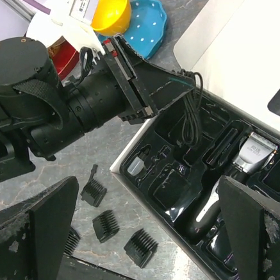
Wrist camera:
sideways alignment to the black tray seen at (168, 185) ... Right by 3.1cm
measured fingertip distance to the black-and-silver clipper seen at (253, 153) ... 25.4cm
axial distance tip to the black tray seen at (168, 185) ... 13.4cm
